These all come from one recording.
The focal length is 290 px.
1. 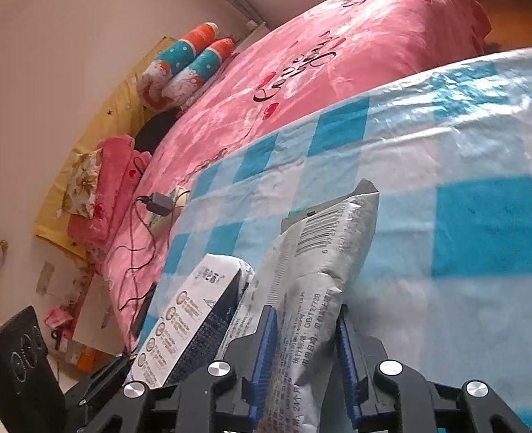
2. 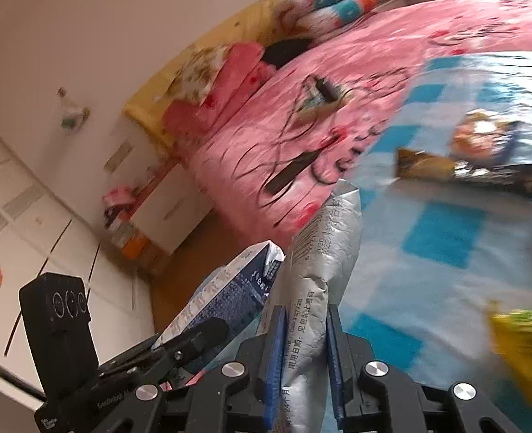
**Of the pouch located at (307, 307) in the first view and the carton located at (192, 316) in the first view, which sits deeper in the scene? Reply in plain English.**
The farther one is the carton.

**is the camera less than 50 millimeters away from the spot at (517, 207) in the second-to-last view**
no

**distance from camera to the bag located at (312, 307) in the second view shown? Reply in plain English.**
It's about 101 millimeters away.

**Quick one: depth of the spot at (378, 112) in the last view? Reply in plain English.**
Roughly 576 millimeters.

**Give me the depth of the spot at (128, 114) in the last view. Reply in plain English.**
That's 1784 millimeters.

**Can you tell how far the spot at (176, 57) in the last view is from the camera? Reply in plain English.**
About 1810 millimeters.

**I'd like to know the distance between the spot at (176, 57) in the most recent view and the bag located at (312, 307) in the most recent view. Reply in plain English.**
Around 2215 millimeters, point to point.

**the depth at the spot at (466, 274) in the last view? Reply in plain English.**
Approximately 152 millimeters.

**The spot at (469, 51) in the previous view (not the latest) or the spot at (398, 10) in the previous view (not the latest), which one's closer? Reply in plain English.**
The spot at (398, 10) in the previous view (not the latest) is the nearer one.

